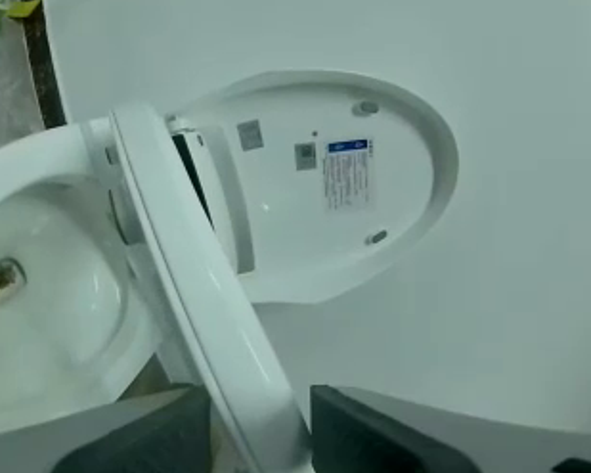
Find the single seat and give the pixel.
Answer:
(207, 318)

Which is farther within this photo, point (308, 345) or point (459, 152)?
point (308, 345)

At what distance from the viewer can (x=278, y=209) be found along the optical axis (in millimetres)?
560

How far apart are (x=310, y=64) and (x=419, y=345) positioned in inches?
31.25

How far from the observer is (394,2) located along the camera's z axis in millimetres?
501

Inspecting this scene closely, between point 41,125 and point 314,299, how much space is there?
2.846 ft

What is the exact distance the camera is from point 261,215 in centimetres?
55.8

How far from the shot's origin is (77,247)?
444mm

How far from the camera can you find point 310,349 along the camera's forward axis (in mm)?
824

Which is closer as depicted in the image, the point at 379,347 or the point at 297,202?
the point at 297,202

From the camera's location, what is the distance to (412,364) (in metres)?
0.83

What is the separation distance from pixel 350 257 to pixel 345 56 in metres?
0.42

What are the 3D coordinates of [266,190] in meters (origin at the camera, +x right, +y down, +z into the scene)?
(-0.053, -0.087, 0.541)

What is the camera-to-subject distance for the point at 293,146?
51.9cm

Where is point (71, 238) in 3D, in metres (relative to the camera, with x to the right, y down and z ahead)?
(-0.402, 0.001, 0.435)

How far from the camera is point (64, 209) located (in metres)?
0.40

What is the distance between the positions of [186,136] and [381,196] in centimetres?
39.2
